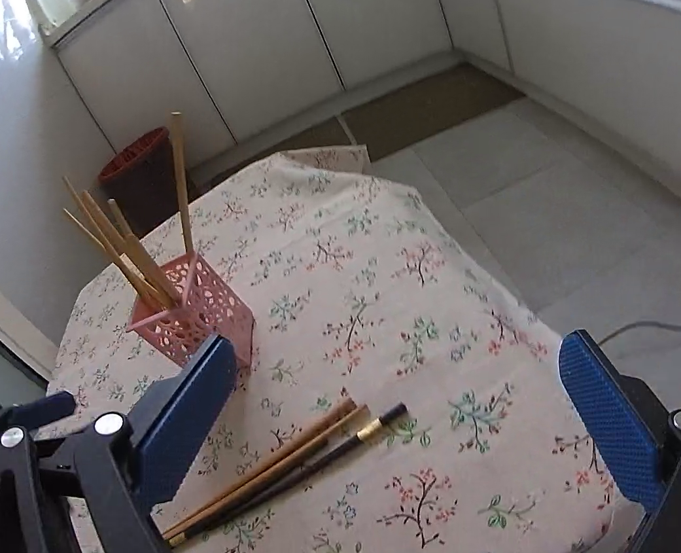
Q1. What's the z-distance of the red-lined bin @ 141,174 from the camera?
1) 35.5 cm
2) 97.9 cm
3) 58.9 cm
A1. 2)

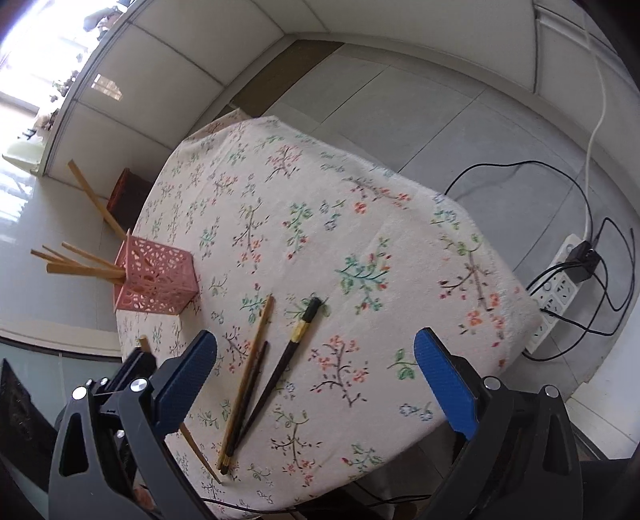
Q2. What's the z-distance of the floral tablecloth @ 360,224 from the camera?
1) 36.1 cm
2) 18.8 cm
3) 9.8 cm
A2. 2)

